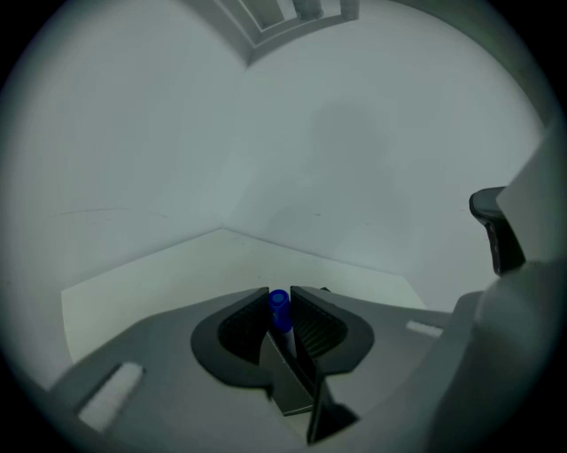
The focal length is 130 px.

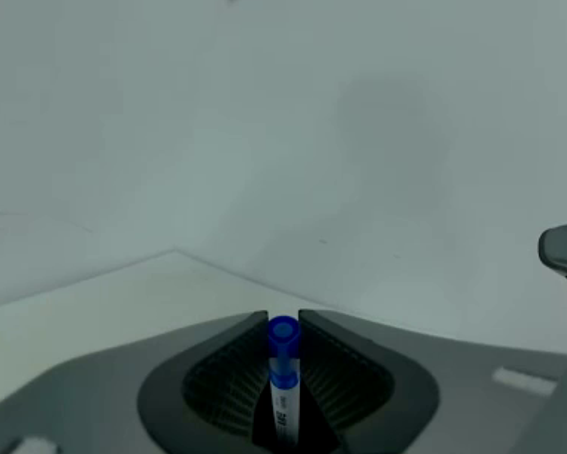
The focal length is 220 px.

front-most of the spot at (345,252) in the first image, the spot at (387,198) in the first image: spot at (387,198) in the first image
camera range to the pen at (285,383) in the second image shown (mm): 111
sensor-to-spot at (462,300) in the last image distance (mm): 446
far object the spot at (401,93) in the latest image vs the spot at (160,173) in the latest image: spot at (160,173) in the latest image
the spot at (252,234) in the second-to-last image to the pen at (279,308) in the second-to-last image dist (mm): 495
